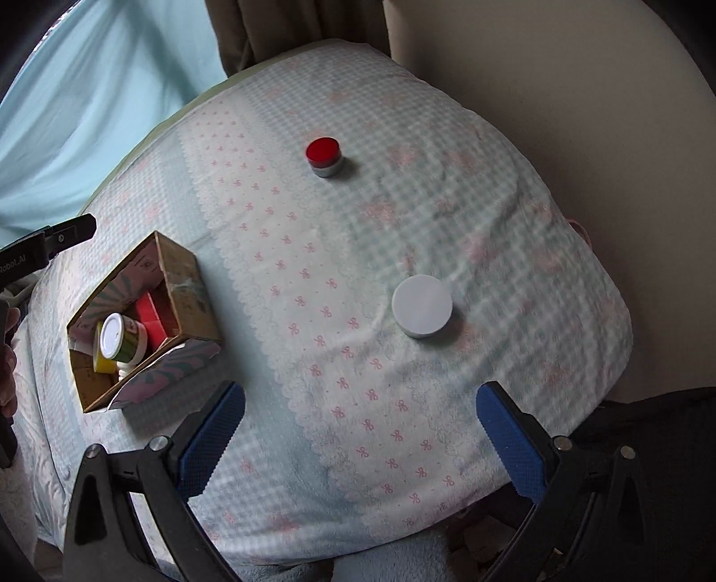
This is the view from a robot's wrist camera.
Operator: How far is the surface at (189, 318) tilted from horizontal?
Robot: about 87°
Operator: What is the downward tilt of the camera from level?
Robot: about 73°
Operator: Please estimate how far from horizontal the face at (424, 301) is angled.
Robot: about 2°
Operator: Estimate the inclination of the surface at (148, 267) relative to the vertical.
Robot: about 1°
